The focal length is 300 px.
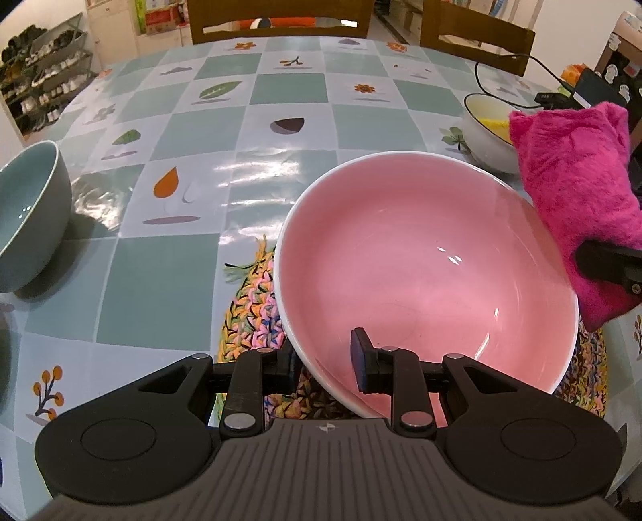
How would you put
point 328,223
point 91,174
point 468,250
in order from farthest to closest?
point 91,174
point 468,250
point 328,223

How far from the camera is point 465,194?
170mm

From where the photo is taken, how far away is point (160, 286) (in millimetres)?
203

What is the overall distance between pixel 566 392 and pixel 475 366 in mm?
192

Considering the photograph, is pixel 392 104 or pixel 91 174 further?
pixel 392 104

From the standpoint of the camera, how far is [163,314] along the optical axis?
0.19m

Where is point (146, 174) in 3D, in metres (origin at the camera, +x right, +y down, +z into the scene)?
(-0.189, -0.091, 0.259)

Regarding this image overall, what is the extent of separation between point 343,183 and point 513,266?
0.386 ft

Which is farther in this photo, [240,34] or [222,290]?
[240,34]

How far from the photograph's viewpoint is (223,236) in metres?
0.23

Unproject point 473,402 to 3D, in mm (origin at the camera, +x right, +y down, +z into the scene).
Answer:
(36, 35, 64)

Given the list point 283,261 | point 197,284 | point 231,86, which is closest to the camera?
point 283,261

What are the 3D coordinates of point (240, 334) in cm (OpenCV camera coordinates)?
(-5.9, 4.7, 18.8)

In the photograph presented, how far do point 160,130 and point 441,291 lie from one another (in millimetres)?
351

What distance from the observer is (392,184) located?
17.2cm

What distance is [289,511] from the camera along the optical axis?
36 mm

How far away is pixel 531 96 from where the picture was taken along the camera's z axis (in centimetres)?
47.6

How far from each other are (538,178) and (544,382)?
101 millimetres

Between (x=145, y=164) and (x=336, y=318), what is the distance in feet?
0.87

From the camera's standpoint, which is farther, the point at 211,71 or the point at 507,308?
the point at 211,71

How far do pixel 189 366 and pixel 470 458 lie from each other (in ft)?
0.27

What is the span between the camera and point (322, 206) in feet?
0.51

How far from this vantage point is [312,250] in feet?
0.51
